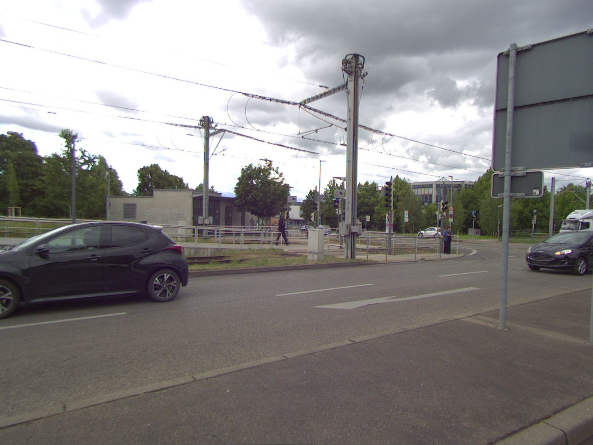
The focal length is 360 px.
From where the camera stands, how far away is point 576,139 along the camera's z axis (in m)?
4.70

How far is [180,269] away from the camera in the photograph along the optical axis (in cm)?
700

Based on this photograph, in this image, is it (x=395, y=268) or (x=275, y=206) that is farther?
(x=275, y=206)

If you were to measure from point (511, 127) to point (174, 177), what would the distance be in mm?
61171

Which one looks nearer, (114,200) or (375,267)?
(375,267)

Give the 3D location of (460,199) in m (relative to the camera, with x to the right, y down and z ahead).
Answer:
(31.67, -4.24, 72.31)

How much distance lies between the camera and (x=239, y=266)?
1100 cm

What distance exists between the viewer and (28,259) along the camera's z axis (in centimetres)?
561

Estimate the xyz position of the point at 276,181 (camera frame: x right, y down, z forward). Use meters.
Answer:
(-2.13, -3.97, 37.33)

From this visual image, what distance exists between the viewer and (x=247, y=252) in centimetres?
1646

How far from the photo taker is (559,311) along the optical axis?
19.9ft

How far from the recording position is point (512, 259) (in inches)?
651

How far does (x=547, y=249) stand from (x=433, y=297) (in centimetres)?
798

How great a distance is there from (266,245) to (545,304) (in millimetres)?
14129

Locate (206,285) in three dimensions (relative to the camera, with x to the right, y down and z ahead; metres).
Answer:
(-2.05, 1.38, 8.19)

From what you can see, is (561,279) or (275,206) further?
(275,206)

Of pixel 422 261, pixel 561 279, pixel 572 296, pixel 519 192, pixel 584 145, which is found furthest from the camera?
pixel 422 261

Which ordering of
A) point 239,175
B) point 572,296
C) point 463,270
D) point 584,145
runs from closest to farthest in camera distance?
point 584,145 < point 572,296 < point 463,270 < point 239,175

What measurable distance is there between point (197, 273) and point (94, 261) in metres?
1.86

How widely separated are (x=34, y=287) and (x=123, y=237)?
167 cm

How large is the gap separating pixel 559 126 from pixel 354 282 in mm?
5512

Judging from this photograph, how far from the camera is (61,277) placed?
6118 millimetres

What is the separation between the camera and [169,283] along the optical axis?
688 cm
